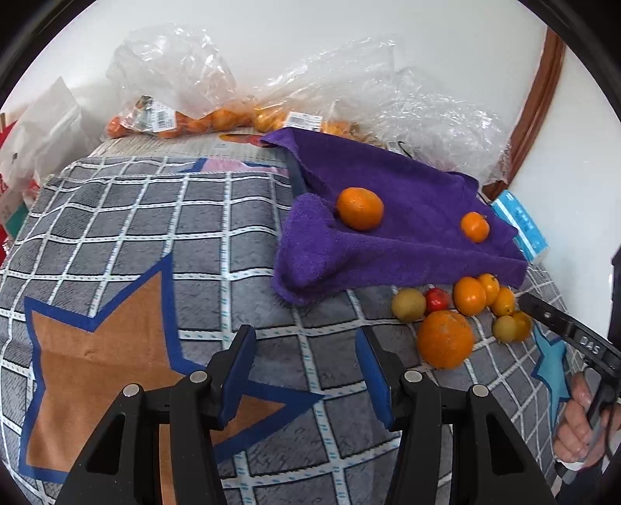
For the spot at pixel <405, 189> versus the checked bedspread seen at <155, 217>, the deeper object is the spot at pixel <405, 189>.
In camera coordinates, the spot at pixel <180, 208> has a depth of 17.1 cm.
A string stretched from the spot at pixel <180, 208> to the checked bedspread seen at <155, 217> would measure 2.3 cm.
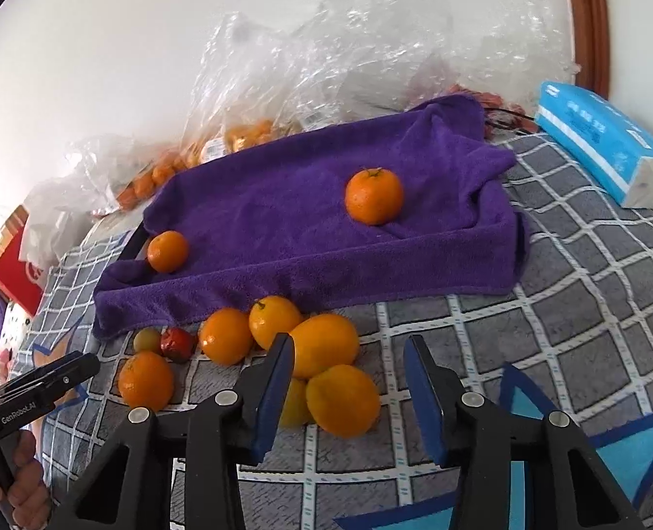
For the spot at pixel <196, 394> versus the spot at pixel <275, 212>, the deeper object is the spot at pixel <275, 212>.
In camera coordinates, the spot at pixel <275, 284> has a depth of 17.3 cm.
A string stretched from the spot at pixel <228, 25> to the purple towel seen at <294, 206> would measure 27.4 cm.
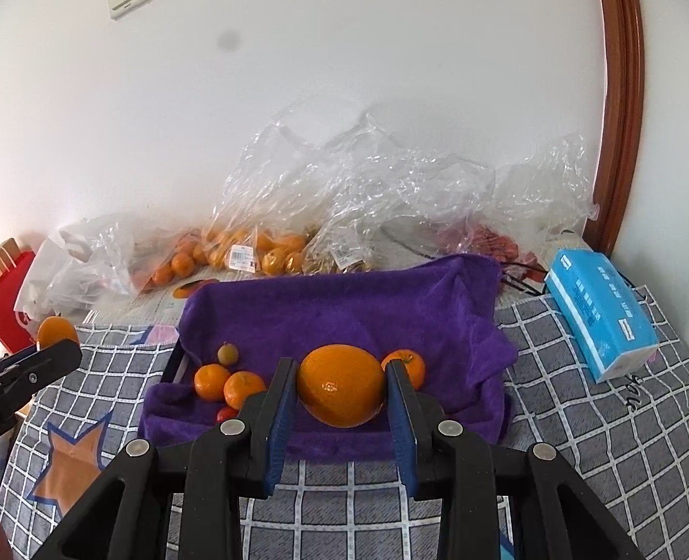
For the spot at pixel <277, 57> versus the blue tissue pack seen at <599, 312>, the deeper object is the spot at pixel <277, 57>.
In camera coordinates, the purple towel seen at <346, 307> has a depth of 38.1 cm.
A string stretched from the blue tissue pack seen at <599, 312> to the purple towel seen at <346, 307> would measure 29.1 cm.
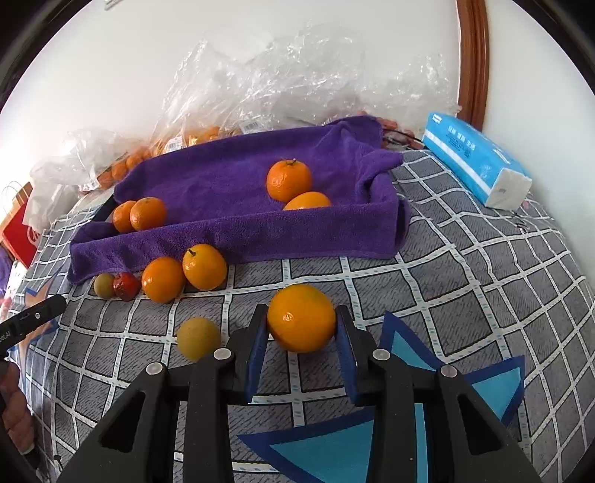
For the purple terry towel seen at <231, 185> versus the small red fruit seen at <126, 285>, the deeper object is the purple terry towel.
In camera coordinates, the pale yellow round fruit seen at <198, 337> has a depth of 11.1 cm.
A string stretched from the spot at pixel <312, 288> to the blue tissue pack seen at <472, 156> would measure 24.1 cm.
